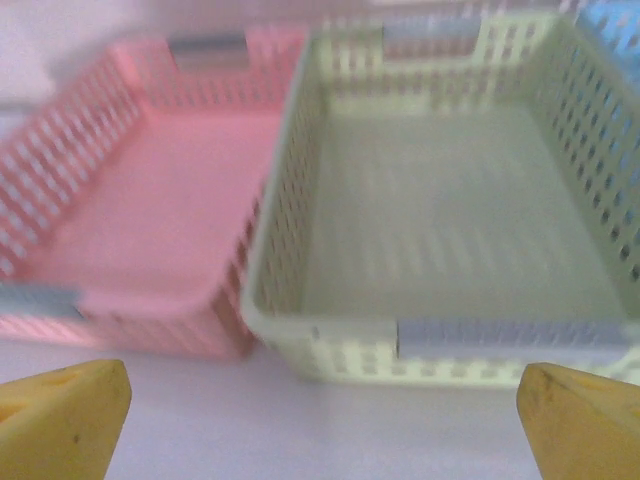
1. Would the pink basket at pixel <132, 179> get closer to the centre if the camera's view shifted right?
no
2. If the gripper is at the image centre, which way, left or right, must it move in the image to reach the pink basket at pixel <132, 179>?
left
